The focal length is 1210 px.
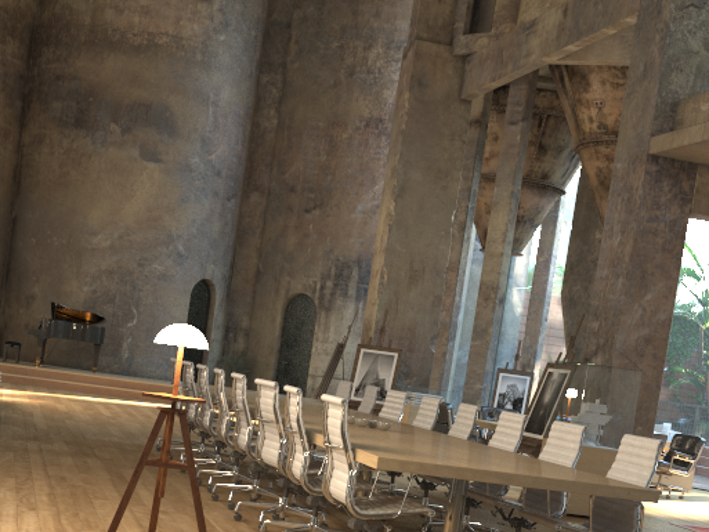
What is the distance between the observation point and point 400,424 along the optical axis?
10288 millimetres

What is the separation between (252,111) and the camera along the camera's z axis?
27.7 meters

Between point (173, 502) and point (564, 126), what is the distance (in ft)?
48.7

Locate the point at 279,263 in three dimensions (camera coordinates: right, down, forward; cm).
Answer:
(-167, -5, 2739)

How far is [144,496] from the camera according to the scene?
8.98 m

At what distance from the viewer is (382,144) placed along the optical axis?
2695cm

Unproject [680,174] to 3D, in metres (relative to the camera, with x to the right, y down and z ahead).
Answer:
(3.47, -0.93, 13.67)

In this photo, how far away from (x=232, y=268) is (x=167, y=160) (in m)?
3.24

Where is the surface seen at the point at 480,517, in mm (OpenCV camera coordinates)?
(1146, 2273, 10950)

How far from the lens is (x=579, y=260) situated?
21.3 meters

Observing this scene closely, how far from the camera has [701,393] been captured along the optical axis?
132 ft

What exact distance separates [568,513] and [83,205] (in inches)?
617

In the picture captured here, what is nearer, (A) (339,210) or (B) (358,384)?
(B) (358,384)

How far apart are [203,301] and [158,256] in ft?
5.69

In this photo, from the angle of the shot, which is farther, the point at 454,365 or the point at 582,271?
the point at 454,365

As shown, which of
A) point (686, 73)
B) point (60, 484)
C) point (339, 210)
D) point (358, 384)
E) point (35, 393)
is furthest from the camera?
point (339, 210)

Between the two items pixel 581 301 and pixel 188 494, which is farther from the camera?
pixel 581 301

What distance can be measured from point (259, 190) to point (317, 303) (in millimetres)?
3162

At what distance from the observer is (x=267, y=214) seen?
2802 centimetres

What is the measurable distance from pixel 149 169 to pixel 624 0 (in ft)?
41.1

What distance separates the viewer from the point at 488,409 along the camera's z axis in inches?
691

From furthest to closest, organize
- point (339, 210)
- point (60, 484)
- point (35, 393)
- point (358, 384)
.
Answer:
point (339, 210) > point (35, 393) > point (358, 384) > point (60, 484)

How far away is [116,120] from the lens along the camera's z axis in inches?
1000
